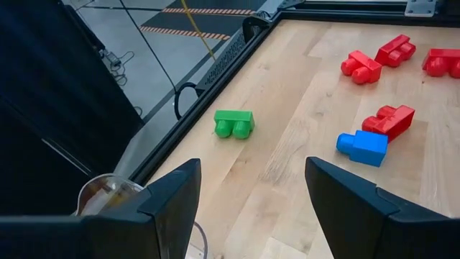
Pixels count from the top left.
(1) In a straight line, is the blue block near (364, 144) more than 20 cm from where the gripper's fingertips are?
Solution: Yes
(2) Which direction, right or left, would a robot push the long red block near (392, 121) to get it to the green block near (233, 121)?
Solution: Left
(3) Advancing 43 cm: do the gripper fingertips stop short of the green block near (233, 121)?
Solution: No
